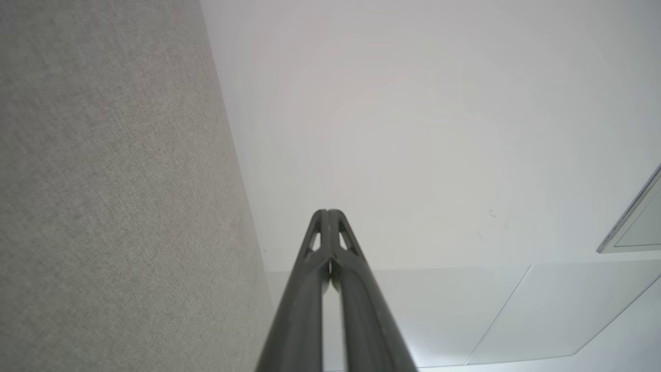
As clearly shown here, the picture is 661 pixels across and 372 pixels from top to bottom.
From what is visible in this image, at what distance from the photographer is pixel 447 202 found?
26.58 inches

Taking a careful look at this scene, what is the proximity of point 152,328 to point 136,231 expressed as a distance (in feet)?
0.28

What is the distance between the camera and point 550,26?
423 mm

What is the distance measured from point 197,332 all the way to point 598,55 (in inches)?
30.07

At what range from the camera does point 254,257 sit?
0.50m

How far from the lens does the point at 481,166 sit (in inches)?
23.75

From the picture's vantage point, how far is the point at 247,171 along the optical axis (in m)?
0.65

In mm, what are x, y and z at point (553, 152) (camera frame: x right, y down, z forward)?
(506, -59, 568)

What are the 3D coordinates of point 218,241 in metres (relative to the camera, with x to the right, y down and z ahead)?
(-0.142, 0.079, 0.322)

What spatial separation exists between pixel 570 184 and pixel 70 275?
34.82 inches

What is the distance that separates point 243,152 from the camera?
2.025ft

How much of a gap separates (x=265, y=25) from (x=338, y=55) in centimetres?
14.6

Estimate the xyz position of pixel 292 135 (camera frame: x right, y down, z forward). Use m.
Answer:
(-0.090, -0.100, 0.592)

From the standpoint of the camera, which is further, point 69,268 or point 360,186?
point 360,186

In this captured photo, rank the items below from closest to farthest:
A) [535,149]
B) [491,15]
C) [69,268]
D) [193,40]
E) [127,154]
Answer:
[69,268] < [127,154] < [193,40] < [491,15] < [535,149]

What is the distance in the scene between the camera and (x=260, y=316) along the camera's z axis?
51.1 cm

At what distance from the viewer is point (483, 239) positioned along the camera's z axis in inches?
29.29

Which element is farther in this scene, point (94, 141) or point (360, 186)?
point (360, 186)

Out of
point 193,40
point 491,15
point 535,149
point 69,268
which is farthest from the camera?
point 535,149

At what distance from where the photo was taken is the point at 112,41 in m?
0.17

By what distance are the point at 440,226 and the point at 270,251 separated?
1.712ft

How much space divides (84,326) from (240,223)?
26.9 centimetres

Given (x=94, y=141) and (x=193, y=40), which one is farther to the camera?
(x=193, y=40)
